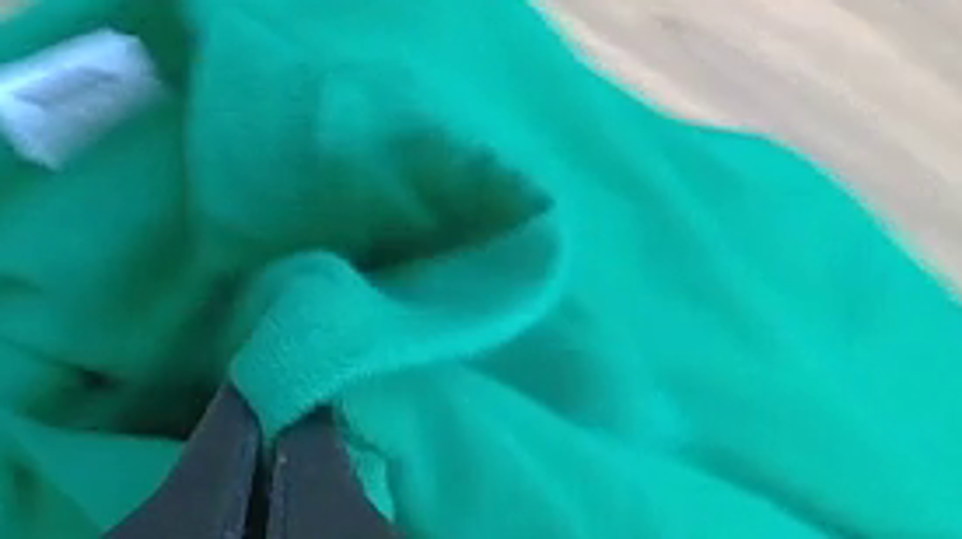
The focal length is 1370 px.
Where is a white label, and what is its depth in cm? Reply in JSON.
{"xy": [54, 99], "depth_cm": 32.0}
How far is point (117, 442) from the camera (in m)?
0.309
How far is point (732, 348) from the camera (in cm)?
39.5
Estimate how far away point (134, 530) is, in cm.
10.1
